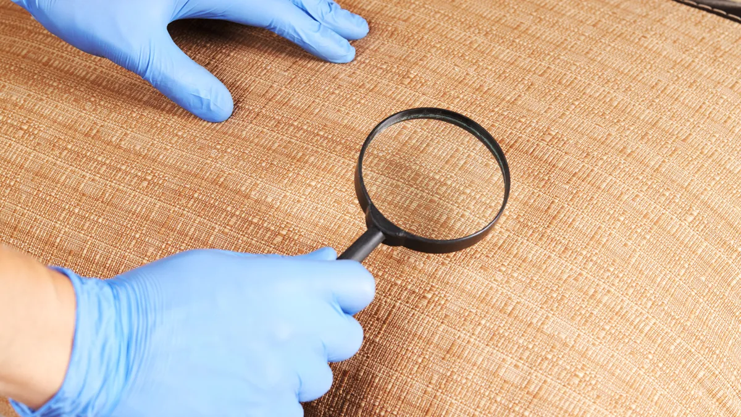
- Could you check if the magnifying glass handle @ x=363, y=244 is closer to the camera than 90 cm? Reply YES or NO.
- YES
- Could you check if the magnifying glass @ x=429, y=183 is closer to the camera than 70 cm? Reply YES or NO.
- YES
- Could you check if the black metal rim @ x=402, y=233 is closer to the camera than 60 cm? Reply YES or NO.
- YES
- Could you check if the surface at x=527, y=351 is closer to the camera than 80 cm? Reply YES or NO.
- YES
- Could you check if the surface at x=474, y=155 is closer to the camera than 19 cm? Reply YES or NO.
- NO
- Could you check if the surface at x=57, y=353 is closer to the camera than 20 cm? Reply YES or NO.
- NO
